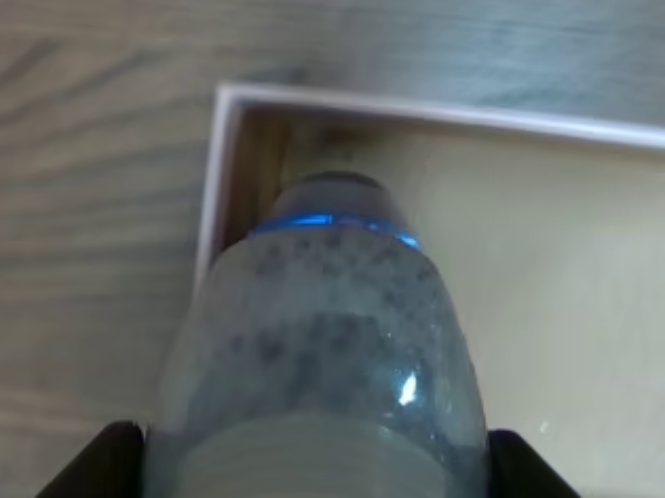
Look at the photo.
Q1. how far is pixel column 378, row 165 from pixel column 17, row 461 in real life
a) 6 in
b) 4 in
A1. a)

Q2. What is the distance between the camera and pixel column 528, row 266?
a) 2 in
b) 4 in
c) 19 in
d) 9 in
A2. d)

Q3. How far back from the lens is pixel column 609, row 167?
a) 9 in
b) 15 in
A3. a)

Q4. Distance of pixel column 611, row 395 from the lens?
a) 16 in
b) 27 in
c) 9 in
d) 48 in
A4. c)

Q5. Has pixel column 22, row 91 got more than 20 in of space between it and the camera?
a) Yes
b) No
A5. b)

